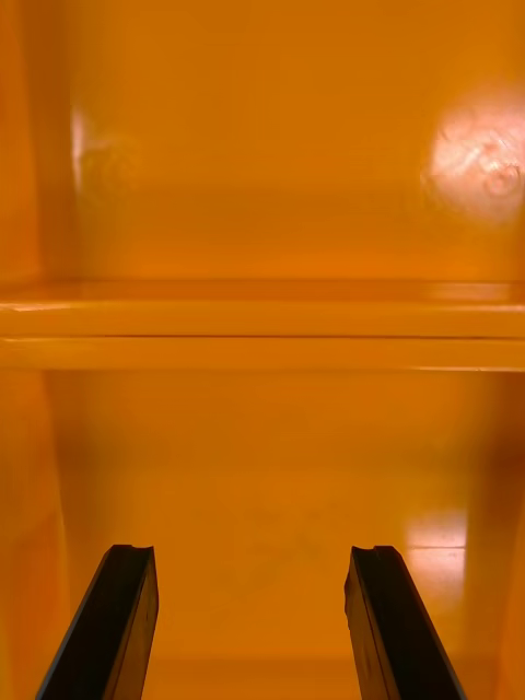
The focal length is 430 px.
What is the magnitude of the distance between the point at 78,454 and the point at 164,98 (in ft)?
0.689

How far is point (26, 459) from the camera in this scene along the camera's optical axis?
0.790 feet

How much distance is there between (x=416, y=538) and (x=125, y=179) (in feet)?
0.929

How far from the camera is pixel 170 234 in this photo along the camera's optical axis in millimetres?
239

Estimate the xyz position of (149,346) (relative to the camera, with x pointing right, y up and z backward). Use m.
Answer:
(-0.045, 0.001, -0.187)

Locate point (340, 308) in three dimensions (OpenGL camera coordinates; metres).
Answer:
(0.037, 0.017, -0.185)

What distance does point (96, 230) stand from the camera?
0.781 feet

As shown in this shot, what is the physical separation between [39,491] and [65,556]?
5.7cm

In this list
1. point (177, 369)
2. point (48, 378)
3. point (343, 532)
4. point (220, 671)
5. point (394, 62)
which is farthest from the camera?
point (220, 671)

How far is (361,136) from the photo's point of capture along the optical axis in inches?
9.02

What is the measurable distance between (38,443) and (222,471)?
0.110 m

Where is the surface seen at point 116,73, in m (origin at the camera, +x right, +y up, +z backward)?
(-0.071, 0.143, -0.221)

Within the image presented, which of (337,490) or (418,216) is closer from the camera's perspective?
(418,216)

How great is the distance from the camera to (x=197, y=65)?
0.221 meters

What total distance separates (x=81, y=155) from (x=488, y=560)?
13.94 inches

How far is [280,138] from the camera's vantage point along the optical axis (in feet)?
0.751

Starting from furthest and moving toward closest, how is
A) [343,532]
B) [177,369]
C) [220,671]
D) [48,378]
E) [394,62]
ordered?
[220,671] > [343,532] > [48,378] > [394,62] > [177,369]

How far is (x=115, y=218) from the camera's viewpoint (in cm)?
23.7

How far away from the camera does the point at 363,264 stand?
24.4cm

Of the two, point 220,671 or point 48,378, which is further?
point 220,671

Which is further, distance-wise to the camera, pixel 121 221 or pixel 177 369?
pixel 121 221

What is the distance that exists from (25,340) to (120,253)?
78mm

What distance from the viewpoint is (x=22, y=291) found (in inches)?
8.17
